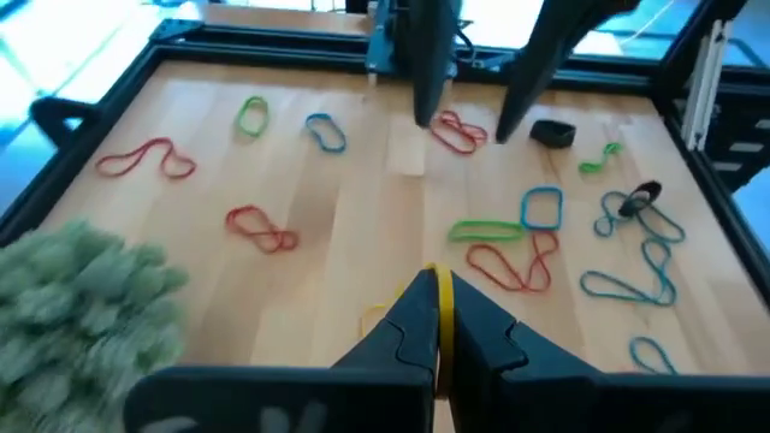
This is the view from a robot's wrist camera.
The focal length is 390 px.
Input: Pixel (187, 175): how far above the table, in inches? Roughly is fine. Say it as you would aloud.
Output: Zero inches.
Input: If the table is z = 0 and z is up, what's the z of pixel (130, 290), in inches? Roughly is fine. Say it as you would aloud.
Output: Four inches.
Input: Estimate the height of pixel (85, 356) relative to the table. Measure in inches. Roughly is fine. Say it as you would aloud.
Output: Four inches.
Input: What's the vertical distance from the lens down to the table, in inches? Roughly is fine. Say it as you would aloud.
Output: Thirteen inches.
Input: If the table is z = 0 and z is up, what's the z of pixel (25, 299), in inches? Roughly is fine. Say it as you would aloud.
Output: Five inches.
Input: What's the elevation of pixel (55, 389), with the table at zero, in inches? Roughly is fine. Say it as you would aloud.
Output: Four inches.
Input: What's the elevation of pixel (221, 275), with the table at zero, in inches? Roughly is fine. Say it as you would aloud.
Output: Zero inches.
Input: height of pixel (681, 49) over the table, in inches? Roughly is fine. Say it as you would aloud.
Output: Three inches.
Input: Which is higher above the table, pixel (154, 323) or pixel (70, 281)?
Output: Pixel (70, 281).
